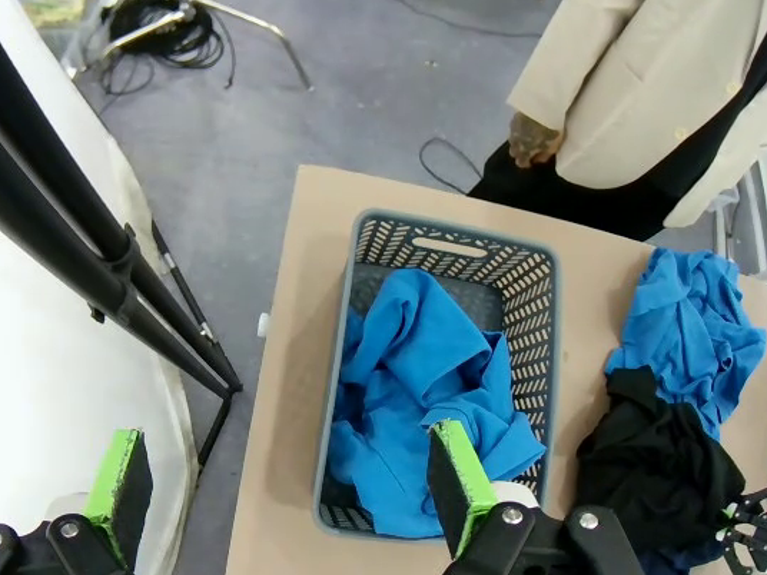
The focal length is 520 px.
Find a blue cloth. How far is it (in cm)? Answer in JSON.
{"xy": [419, 366], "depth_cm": 45.9}
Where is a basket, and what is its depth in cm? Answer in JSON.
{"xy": [501, 278], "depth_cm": 58.6}
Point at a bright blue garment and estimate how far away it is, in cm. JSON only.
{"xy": [689, 331], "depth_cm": 58.0}
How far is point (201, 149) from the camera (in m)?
1.579
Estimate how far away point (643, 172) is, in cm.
71.0
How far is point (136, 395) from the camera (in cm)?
101.4
